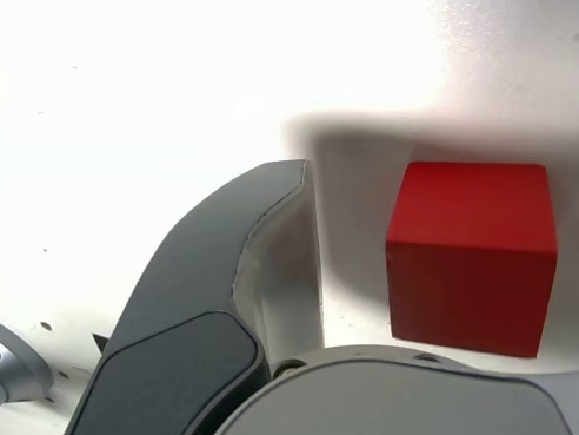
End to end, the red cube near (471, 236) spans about 0.053 m.
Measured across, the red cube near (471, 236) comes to 0.037 m.
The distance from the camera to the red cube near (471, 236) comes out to 0.107 m.
